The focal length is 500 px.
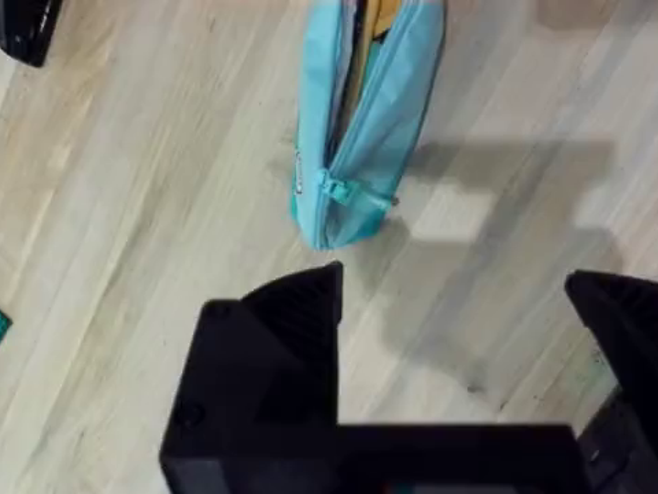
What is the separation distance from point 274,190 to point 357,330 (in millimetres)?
141

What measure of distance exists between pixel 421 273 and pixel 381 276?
3.3cm

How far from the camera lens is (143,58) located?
458 mm

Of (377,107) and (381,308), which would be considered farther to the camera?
(381,308)

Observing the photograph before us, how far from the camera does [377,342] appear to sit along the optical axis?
1.399 ft

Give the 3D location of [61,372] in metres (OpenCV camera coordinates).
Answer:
(-0.274, 0.128, 0.518)

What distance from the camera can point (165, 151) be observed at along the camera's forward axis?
46.1 cm

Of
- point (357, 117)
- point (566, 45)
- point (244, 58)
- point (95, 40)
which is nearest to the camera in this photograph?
point (357, 117)

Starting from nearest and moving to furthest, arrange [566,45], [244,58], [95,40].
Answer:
[566,45] < [244,58] < [95,40]

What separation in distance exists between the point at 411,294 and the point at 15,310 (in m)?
0.41

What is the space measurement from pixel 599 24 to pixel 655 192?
12.9 centimetres

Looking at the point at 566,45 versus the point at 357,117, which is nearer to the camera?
the point at 357,117

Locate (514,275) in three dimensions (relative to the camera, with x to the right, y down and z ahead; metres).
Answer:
(0.147, 0.022, 0.391)

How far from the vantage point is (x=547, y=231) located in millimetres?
381

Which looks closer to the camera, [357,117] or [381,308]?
[357,117]

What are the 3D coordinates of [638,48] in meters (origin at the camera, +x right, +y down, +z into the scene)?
(0.222, -0.142, 0.353)

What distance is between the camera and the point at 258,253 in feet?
1.47

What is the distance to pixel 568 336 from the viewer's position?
38.5 centimetres

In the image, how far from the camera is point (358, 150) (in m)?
0.35

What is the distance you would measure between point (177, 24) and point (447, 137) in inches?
10.12

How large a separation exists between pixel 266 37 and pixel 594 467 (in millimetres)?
433

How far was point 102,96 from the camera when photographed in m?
0.47

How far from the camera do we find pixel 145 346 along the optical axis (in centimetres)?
48.7
